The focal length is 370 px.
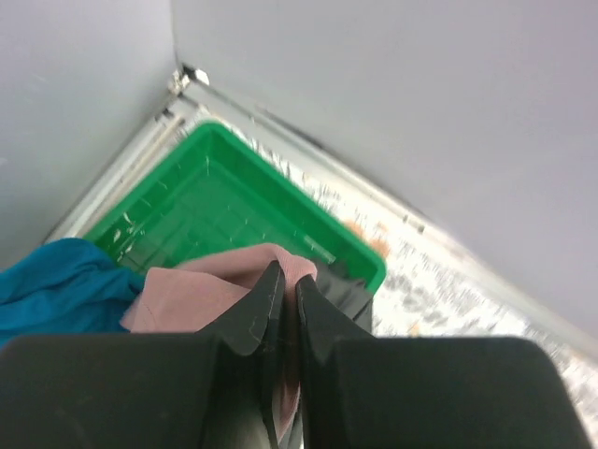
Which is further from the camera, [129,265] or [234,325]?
[129,265]

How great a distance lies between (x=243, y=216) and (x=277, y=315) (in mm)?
332

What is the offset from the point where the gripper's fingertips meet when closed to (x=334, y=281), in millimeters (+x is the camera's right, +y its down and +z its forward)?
(42, 32, 199)

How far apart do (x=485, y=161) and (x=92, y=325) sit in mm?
372

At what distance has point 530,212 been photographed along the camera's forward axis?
37.4 centimetres

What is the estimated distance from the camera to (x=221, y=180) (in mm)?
423

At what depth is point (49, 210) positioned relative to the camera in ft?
1.199

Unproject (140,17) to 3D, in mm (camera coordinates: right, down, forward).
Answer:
(-136, -189, 325)

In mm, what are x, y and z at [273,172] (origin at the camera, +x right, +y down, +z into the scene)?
(-19, -57, 377)

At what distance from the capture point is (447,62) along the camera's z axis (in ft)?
0.921

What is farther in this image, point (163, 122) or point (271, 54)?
point (163, 122)

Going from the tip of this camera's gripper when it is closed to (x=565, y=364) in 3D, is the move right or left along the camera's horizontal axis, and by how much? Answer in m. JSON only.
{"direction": "right", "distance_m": 0.025}

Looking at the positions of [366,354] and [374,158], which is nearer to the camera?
[366,354]

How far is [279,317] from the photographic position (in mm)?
106

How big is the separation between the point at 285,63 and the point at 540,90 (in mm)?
224

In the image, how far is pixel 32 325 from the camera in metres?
0.254

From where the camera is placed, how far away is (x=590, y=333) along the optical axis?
1.641ft

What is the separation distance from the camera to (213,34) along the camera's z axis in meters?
0.382

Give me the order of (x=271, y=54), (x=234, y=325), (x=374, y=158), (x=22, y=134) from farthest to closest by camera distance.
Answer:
1. (x=374, y=158)
2. (x=271, y=54)
3. (x=22, y=134)
4. (x=234, y=325)

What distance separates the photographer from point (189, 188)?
1.351 feet

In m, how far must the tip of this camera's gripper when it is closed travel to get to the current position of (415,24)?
0.225

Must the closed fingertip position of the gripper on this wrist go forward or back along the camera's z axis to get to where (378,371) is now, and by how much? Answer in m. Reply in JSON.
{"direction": "back", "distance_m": 0.117}

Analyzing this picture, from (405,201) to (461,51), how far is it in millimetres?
225

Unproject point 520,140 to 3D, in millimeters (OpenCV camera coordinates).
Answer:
(194, -74, 306)

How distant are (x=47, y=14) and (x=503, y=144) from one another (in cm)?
36.1

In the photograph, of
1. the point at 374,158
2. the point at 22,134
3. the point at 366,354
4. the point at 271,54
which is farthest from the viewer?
the point at 374,158

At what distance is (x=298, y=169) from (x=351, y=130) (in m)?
0.084
